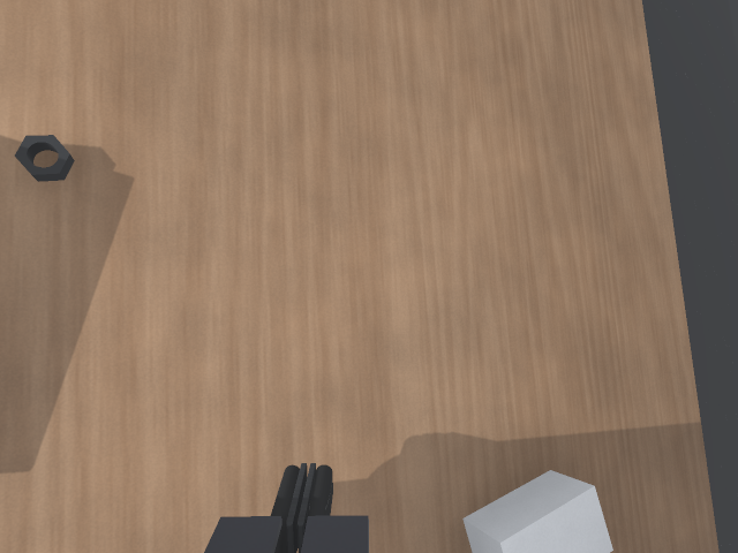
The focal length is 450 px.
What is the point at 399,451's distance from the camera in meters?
0.181

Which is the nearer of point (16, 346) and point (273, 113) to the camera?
point (16, 346)

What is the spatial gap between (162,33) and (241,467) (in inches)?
6.34

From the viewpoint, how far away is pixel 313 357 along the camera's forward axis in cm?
17.3

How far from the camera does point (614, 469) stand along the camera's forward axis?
221 mm

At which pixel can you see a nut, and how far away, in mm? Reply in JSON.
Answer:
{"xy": [40, 145], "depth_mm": 145}

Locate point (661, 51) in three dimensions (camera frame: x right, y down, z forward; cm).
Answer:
(84.8, -65.4, 130.8)

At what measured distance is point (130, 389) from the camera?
14.9cm

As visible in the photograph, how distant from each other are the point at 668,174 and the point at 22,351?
4.863ft

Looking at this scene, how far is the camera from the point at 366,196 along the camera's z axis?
0.190 m

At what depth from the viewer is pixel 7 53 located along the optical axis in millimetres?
148

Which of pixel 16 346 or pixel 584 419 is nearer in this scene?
pixel 16 346

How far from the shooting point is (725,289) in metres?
1.276

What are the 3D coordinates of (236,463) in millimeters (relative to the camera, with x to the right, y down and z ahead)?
(-46, 66, 158)

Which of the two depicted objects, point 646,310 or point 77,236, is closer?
point 77,236

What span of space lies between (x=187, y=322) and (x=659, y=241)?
25.0cm

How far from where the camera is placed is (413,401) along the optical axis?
18.6 cm

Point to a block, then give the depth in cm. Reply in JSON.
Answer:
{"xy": [541, 520], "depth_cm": 17.3}

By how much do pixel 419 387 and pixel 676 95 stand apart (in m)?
1.529
